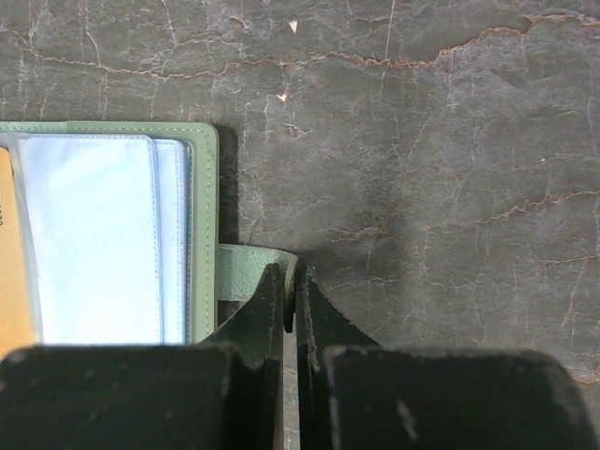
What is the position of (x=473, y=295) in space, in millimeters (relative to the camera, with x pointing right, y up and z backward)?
(64, -26, -148)

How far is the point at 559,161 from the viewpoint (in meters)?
0.137

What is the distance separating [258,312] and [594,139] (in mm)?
125

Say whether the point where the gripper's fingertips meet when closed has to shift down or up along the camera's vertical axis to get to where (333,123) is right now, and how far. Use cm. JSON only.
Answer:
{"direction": "up", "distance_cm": 5.3}

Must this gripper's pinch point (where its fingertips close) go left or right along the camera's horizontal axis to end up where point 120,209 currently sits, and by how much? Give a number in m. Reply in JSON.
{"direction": "left", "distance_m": 0.062}

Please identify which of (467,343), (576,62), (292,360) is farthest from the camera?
(467,343)

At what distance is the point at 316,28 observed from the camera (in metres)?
0.138

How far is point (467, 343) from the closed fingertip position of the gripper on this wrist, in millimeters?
71

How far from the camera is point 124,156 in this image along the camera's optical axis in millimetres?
140

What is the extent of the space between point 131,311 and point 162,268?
0.87 inches

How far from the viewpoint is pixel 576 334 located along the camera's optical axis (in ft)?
0.482

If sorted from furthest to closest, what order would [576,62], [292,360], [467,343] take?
[467,343] → [576,62] → [292,360]

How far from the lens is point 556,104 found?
13.4 cm

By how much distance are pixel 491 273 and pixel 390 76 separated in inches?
3.09

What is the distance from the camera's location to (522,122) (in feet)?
0.448

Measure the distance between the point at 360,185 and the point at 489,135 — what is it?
0.153 ft

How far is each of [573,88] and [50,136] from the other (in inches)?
7.13

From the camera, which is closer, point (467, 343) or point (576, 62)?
point (576, 62)

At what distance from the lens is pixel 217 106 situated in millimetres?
146

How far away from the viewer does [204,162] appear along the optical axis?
146 mm

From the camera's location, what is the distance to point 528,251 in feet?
0.471

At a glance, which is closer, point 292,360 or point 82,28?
point 292,360

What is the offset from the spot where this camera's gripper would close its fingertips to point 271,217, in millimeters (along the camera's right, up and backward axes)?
(-8, 20, -2)

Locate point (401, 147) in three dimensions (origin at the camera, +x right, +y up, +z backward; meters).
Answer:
(0.035, 0.027, -0.142)

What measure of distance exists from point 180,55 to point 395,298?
0.387 ft

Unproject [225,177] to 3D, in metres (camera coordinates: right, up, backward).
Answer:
(-0.028, 0.018, -0.150)

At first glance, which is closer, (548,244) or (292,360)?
(292,360)
